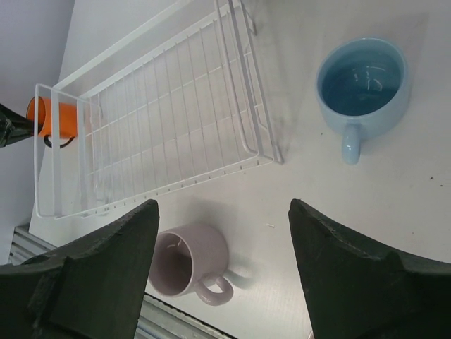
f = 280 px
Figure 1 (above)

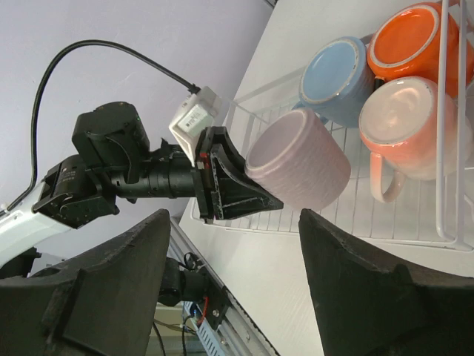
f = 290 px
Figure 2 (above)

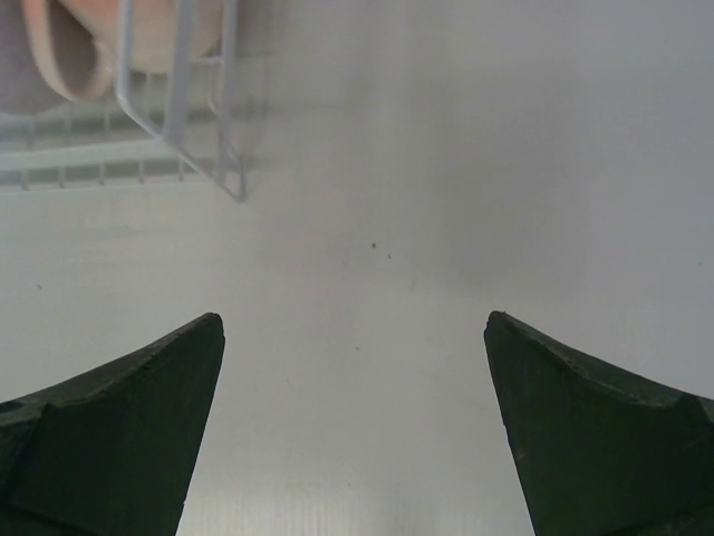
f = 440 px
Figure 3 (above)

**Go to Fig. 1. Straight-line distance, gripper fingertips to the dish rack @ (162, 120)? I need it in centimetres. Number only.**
41.6

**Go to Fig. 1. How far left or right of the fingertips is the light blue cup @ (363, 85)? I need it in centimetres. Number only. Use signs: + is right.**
+18.2

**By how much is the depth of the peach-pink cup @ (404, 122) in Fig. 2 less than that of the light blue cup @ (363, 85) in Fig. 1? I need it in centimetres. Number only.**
8.9

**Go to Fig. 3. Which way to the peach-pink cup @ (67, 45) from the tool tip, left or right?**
left

